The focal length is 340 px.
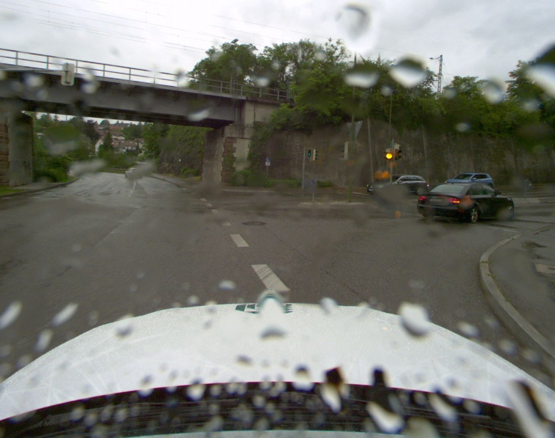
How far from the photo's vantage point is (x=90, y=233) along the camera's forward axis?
8.78 m

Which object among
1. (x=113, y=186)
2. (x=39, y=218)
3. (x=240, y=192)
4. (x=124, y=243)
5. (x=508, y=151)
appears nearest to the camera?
(x=124, y=243)

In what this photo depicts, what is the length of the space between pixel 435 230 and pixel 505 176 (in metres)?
30.7

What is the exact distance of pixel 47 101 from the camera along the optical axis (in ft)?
81.1

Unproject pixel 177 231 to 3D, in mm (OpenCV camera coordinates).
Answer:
(-2679, 313, 9124)

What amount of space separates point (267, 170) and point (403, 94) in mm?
13073

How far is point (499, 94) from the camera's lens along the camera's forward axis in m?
37.1

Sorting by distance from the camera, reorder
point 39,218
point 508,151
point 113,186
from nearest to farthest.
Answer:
1. point 39,218
2. point 113,186
3. point 508,151

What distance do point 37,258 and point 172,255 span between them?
2409 mm

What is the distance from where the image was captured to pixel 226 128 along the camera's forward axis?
101 feet

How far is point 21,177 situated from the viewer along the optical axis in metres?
27.7

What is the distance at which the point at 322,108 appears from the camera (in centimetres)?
2730

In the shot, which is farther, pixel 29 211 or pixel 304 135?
pixel 304 135

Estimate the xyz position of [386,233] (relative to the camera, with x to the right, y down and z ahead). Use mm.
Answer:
(2875, 337, 9491)

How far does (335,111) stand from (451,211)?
19.2 meters

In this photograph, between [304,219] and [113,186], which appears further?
[113,186]

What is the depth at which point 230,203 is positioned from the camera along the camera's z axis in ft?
57.6

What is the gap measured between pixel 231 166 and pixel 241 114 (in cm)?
523

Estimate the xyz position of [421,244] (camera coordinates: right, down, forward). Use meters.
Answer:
(3.25, 0.54, 8.20)

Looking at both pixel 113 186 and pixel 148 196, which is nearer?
pixel 148 196

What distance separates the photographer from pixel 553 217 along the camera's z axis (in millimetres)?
14478

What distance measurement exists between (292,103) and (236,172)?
8.49 metres

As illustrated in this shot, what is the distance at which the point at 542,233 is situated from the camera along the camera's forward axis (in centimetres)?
1027
